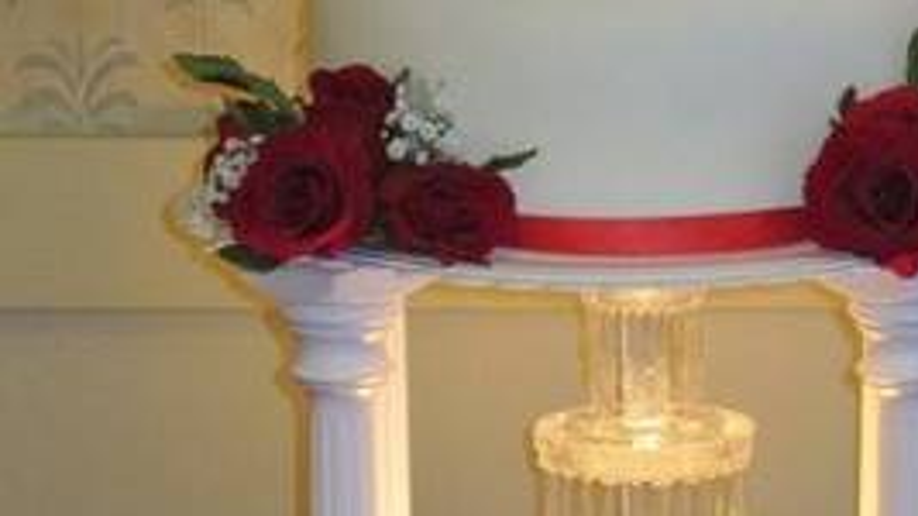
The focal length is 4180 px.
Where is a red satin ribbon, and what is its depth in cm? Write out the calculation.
Location: (665, 235)
Edge pixels: (520, 239), (802, 228)
Apparent size = √((802 - 520)² + (239 - 228)²) = 282 px
True size ≈ 13.0 cm
Distance = focal length · true size / apparent size = 4180 · 13.0 / 282 = 192.7 cm
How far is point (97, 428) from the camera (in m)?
2.538
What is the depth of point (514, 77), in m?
1.916
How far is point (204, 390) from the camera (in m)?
2.528
